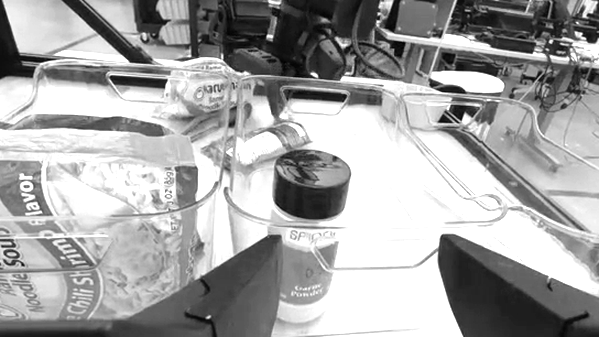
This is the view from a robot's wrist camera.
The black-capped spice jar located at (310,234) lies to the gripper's left.
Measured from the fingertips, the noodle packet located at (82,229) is 13.0 cm away.
